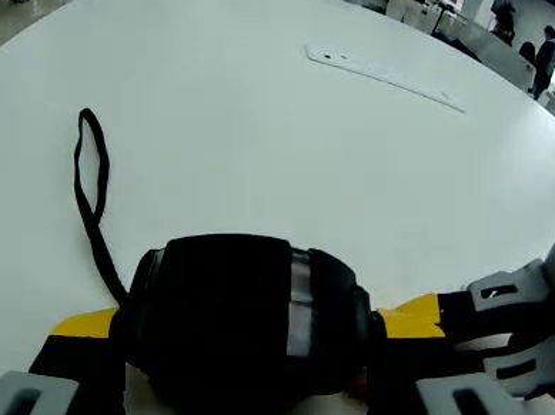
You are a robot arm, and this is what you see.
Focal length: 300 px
### Check whether the distance from the camera to point column 219, row 93 is below 10 cm. (Y/N)
N

### How much distance lies between point column 388, row 82 and point column 373, row 77, point to point?
That's roughly 2.8 cm.

### What distance separates point column 345, row 204 from point column 411, row 217?
About 6.1 cm.

### Does the gap between the lens and point column 250, row 223 exceed 10 cm? (Y/N)
Y

